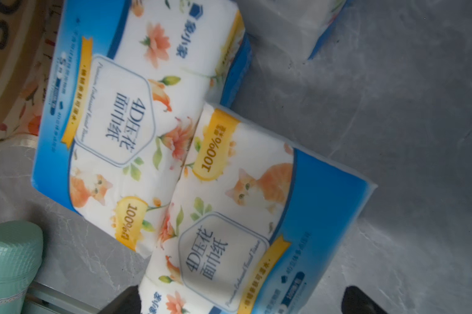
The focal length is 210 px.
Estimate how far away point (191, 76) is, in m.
0.097
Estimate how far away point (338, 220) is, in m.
0.093
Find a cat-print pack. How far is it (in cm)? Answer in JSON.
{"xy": [146, 58], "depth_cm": 9.8}
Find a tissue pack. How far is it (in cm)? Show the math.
Position in the image: (265, 205)
Endpoints: (167, 212), (316, 284)
Span in the image = sqrt((316 - 167)^2 + (284 - 212)^2) = 165 px
True span ≈ 8.3 cm
Depth = focal length * true span / span in the image = 210 * 8.3 / 165 = 10.6 cm
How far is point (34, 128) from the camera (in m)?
0.179
